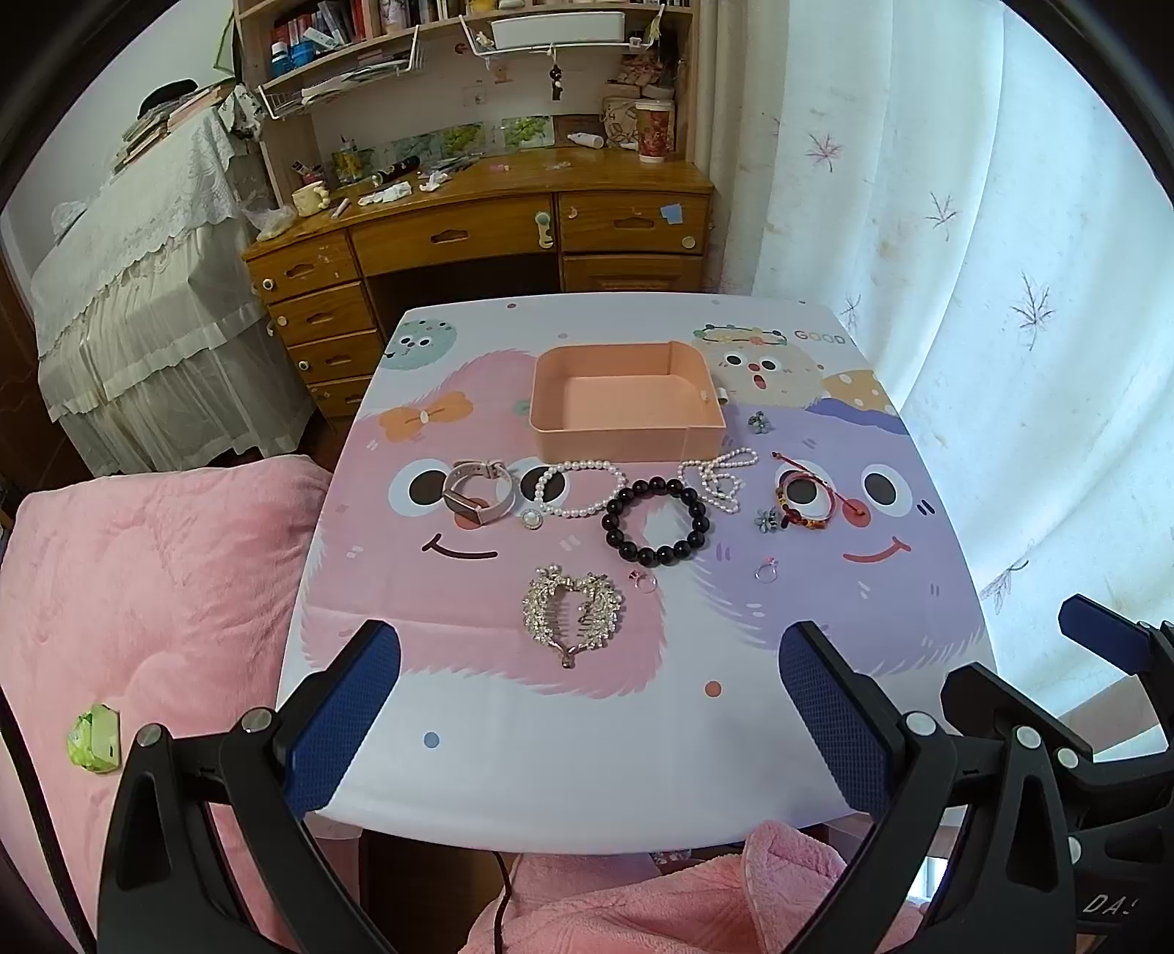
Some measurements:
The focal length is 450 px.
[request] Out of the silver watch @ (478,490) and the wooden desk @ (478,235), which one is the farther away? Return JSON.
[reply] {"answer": "wooden desk"}
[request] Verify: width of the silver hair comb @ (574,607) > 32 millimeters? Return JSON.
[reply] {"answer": true}
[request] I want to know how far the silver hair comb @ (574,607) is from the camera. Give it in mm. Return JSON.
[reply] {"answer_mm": 349}
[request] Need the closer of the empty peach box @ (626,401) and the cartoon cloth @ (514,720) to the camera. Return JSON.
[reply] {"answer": "cartoon cloth"}
